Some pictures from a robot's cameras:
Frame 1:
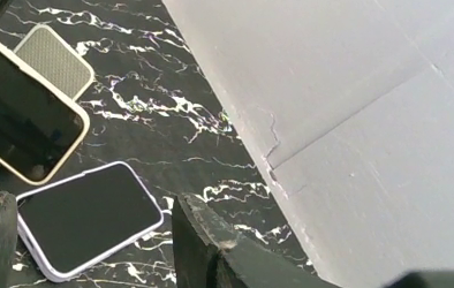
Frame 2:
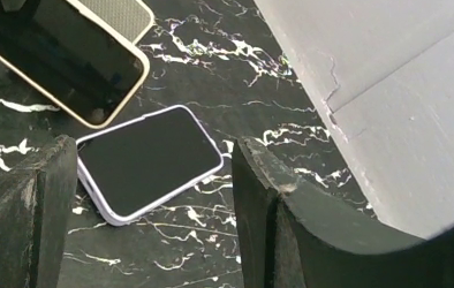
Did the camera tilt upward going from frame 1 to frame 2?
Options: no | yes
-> no
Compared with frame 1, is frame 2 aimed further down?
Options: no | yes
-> yes
